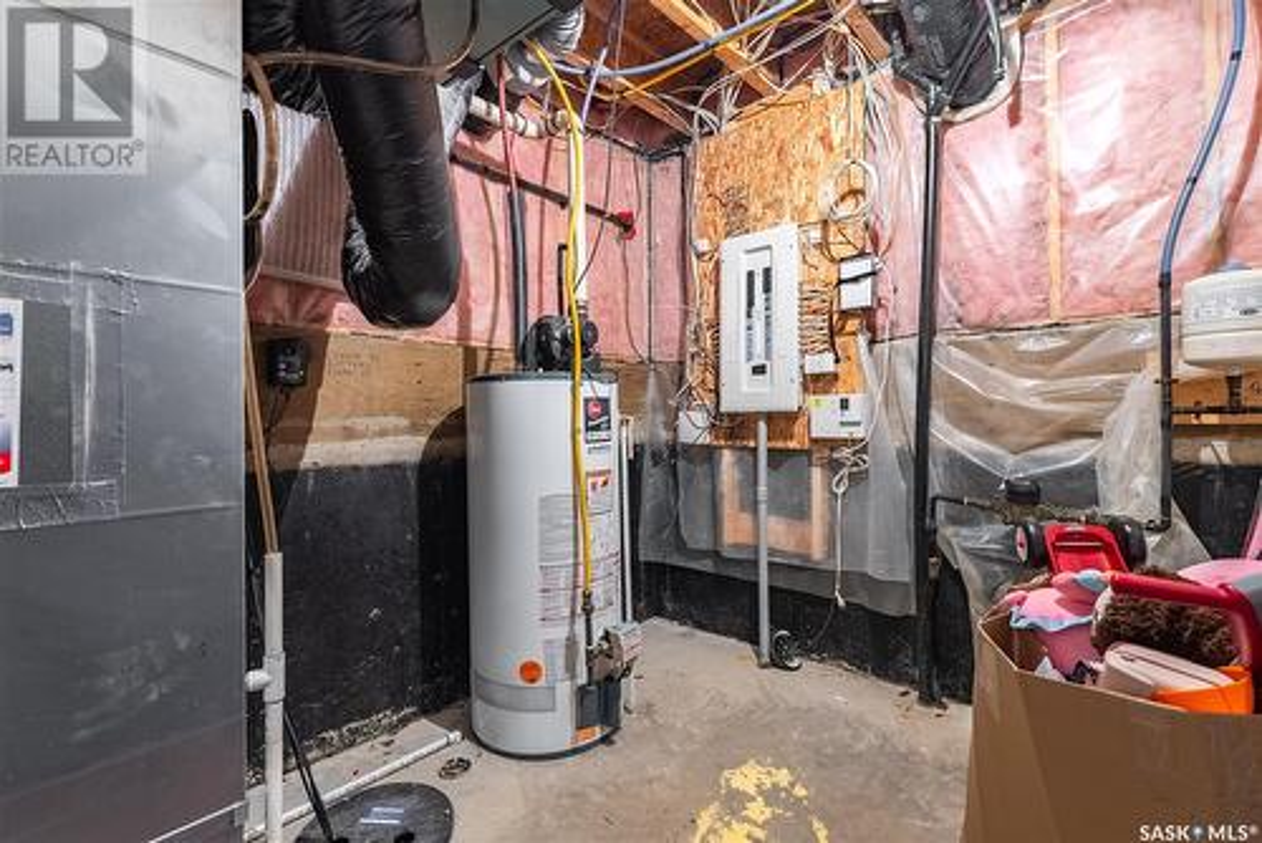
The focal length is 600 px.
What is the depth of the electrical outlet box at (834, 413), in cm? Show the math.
Endpoints: (807, 415), (867, 415)
Real size ≈ 22.6 cm
Apparent size = 867 - 807 = 60 px
Distance from the camera = focal length * real size / apparent size = 600 * 22.6 / 60 = 226.0 cm
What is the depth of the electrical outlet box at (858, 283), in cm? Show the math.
Endpoints: (858, 256), (858, 310)
Real size ≈ 20.3 cm
Apparent size = 310 - 256 = 54 px
Distance from the camera = focal length * real size / apparent size = 600 * 20.3 / 54 = 225.6 cm
